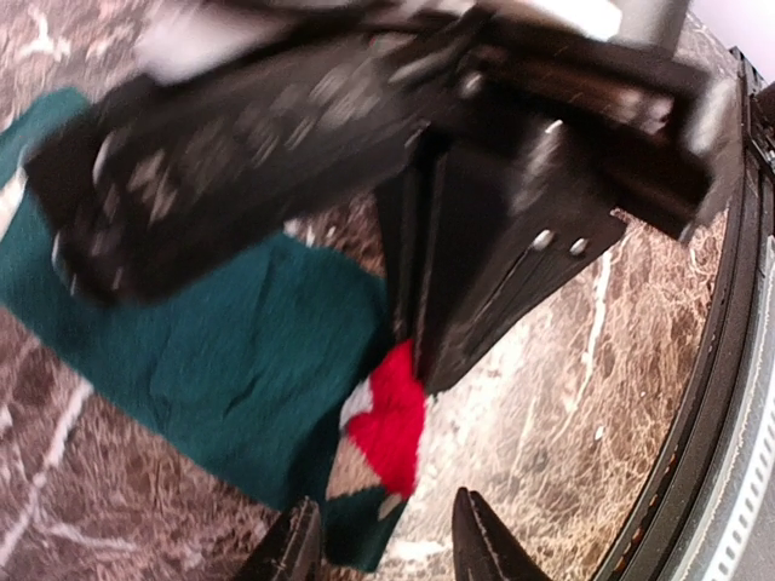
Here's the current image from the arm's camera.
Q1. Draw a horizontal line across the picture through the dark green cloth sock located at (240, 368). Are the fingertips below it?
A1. Yes

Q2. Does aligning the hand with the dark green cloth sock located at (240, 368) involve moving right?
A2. No

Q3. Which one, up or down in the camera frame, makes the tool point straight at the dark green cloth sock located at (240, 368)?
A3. Up

